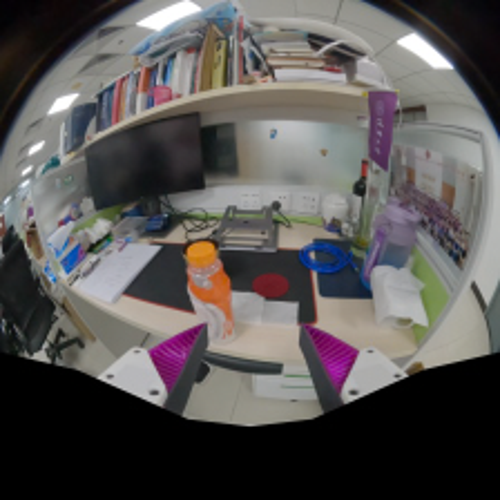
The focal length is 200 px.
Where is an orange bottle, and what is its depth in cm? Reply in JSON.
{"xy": [208, 286], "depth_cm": 27.0}
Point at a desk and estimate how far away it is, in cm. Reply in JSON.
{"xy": [268, 335], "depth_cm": 36.1}
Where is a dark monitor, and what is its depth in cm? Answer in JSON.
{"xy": [148, 161], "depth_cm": 62.3}
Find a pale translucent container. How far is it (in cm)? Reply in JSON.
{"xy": [396, 231], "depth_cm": 30.3}
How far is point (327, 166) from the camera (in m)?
0.647
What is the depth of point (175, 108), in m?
0.434
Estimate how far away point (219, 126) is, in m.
0.636
